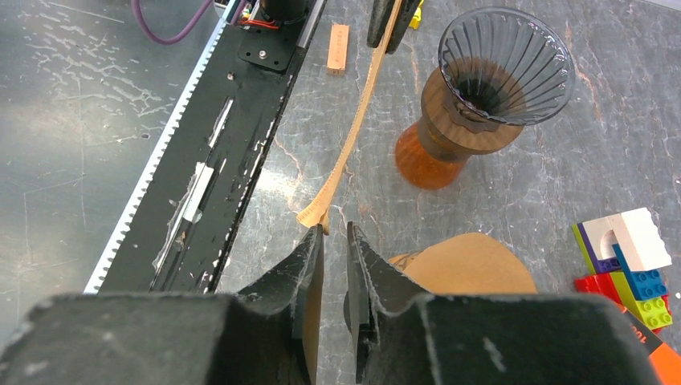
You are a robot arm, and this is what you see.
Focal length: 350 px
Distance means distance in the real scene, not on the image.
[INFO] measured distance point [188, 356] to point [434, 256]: 18 centimetres
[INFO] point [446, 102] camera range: 32 centimetres
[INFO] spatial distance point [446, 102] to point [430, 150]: 6 centimetres
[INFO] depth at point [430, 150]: 37 centimetres
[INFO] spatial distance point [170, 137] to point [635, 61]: 69 centimetres
